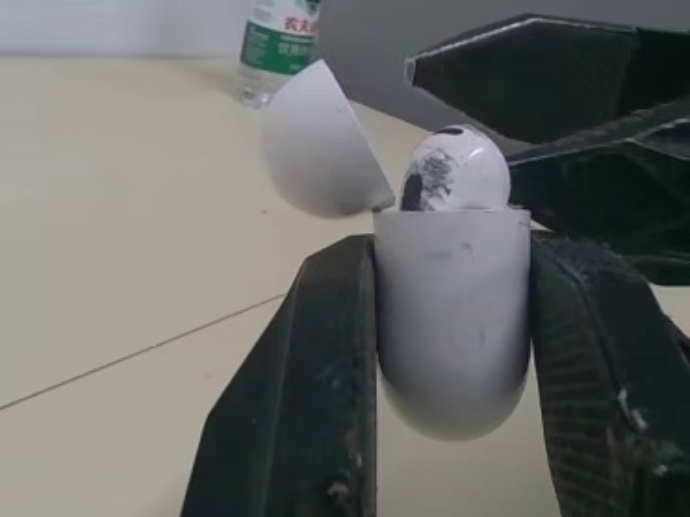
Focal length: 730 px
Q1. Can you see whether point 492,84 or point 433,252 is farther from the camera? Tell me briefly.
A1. point 492,84

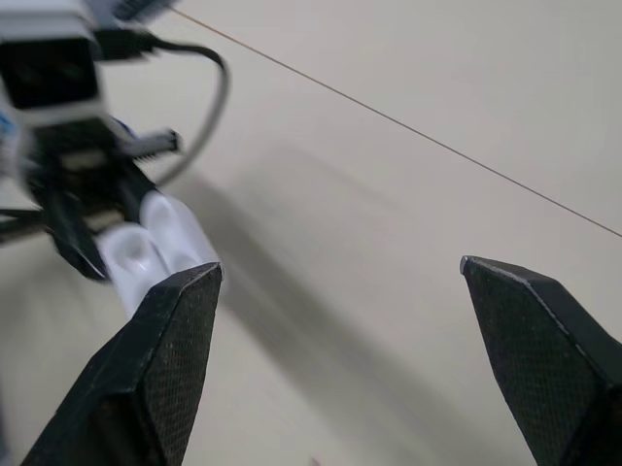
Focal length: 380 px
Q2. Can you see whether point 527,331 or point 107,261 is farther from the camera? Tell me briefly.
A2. point 107,261

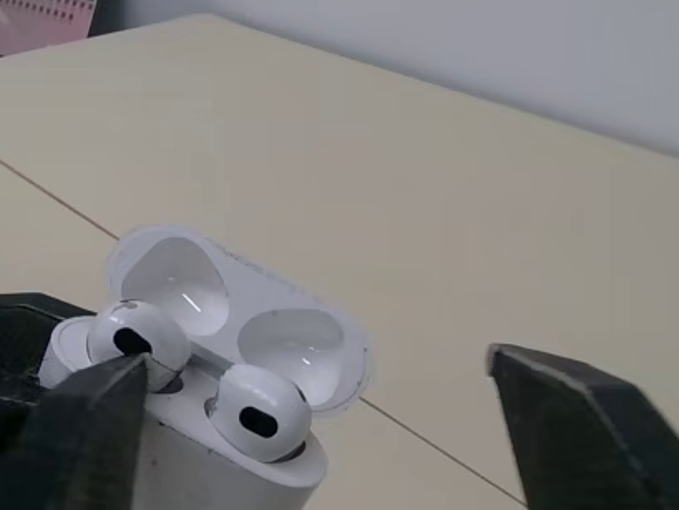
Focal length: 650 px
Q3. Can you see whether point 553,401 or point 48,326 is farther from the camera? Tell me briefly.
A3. point 48,326

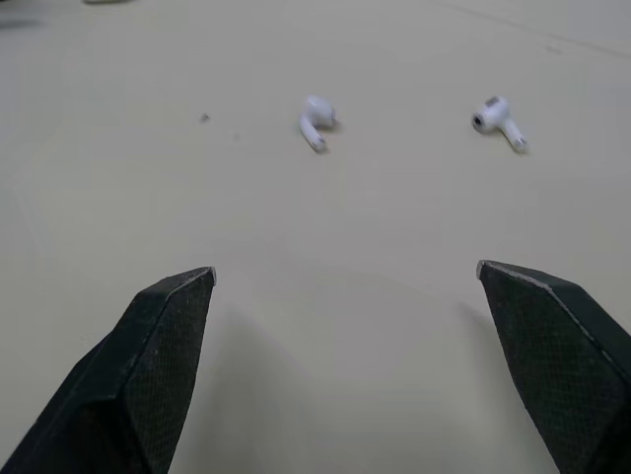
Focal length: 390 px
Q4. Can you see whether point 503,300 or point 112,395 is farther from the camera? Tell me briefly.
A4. point 503,300

